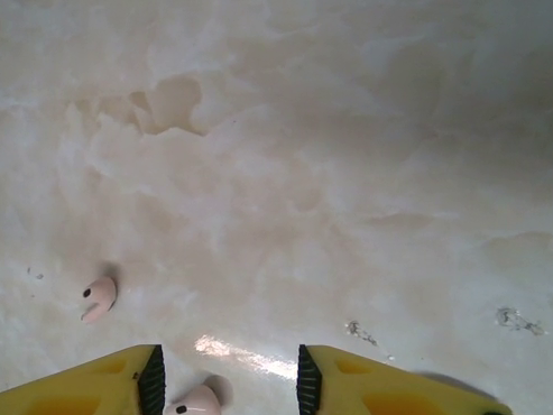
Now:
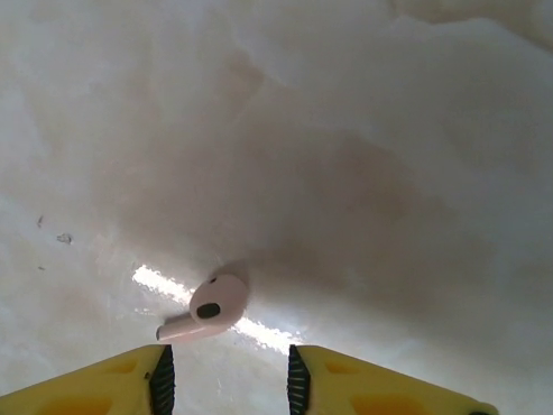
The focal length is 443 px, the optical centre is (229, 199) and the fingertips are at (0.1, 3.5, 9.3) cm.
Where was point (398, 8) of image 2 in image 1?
[142, 131]
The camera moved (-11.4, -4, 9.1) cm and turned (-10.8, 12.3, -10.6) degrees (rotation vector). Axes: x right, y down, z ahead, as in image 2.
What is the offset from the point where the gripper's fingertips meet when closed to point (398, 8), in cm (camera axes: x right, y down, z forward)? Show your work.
Same point in image 1: (142, 131)
Lens distortion: small
Corrected for the turn = (142, 131) rotated by (10.8, -12.3, 10.6) degrees = (54, 8)
Parallax in x = 54 − 398 = -344 px
Pixels from centre = 54 − 229 = -175 px
Depth = (focal length × move right − pixels from centre × move ahead) ÷ parallax = (443 × (-11.4) − (-175) × 9.1) ÷ (-344) = (-5050.2 − (-1592.5)) ÷ (-344) = -3457.7 ÷ (-344) = 10.1 cm
Right of the camera = (x − centre x) × depth ÷ focal length = (398 − 229) × 10.1 ÷ 443 = 3.9 cm
Down from the camera = (y − centre y) × depth ÷ focal length = (8 − 199) × 10.1 ÷ 443 = -4.4 cm
Offset = (right, down, depth) − fingertips = (3.9, -4.4, 10.1) − (0.1, 3.5, 9.3) = (3.8, -7.9, 0.8) cm
Between the fingers? no
